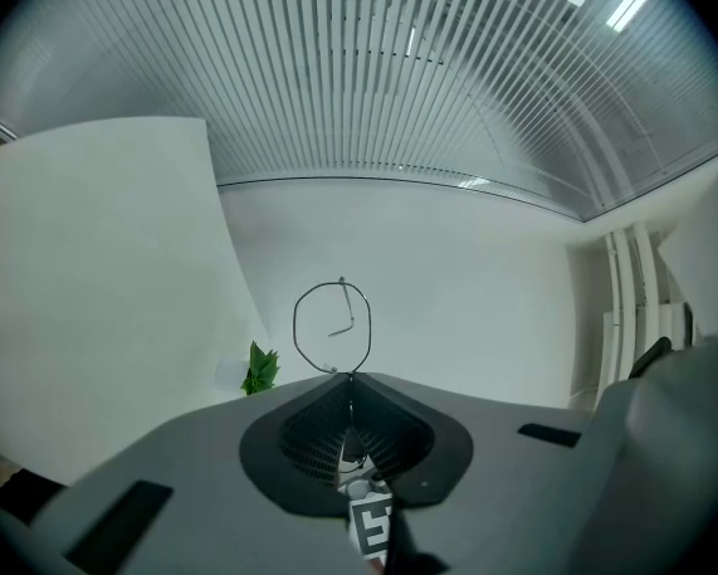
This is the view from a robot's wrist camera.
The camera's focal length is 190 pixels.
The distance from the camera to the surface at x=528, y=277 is 0.74 meters.
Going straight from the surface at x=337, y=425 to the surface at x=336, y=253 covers 0.64 meters.
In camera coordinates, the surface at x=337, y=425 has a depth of 0.09 meters.
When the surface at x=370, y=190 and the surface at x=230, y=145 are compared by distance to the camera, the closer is the surface at x=230, y=145.
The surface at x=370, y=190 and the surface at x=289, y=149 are 0.28 meters apart.
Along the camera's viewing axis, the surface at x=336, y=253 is 0.69 meters out.
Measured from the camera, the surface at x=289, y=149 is 0.44 meters away.
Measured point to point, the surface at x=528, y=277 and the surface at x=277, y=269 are 1.14 meters apart.
